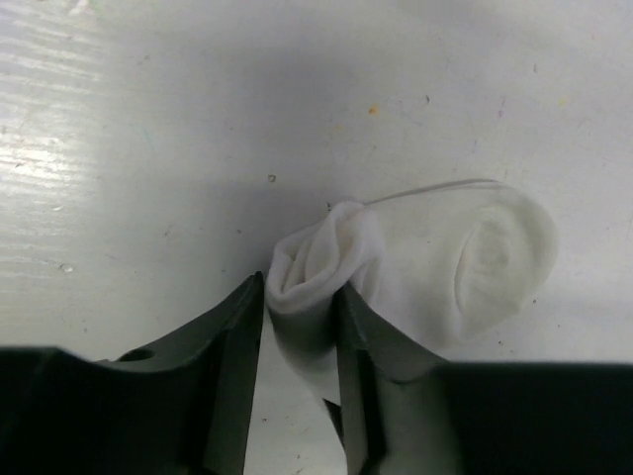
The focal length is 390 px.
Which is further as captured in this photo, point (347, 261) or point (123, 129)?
point (347, 261)

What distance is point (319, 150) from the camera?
138 mm

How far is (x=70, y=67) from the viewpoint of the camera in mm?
104

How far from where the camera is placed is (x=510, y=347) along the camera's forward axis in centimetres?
23.8

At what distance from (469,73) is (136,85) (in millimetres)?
115

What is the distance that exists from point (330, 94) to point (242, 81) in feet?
0.10

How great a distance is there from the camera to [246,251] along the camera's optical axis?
0.15m

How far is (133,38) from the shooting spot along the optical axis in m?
0.10

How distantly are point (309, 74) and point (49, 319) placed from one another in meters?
0.12

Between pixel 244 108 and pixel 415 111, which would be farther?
pixel 415 111

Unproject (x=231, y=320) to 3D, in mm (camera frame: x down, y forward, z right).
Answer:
(20, 98, -21)

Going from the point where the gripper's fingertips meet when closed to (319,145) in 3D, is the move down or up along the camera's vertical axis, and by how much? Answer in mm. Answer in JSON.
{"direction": "up", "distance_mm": 51}

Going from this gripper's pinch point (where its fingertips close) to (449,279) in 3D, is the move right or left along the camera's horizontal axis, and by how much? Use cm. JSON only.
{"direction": "right", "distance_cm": 6.9}

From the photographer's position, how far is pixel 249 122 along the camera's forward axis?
0.13m

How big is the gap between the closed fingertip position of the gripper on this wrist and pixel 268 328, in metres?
0.03

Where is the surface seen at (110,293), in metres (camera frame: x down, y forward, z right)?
(0.019, 0.137, -0.073)

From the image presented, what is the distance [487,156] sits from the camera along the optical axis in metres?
0.16

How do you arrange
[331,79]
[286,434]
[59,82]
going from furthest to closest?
1. [286,434]
2. [331,79]
3. [59,82]

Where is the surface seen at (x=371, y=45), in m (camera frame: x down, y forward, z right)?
(-0.064, 0.127, 0.019)

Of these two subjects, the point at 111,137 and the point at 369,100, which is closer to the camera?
the point at 111,137

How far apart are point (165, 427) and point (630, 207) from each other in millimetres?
256

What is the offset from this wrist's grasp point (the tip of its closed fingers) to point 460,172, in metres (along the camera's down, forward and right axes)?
(-0.046, 0.014, 0.067)

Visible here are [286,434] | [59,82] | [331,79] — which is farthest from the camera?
[286,434]

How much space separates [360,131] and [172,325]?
103 mm

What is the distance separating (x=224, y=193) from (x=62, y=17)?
6.4 centimetres

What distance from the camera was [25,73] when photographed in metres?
0.10

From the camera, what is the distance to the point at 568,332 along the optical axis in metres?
0.25
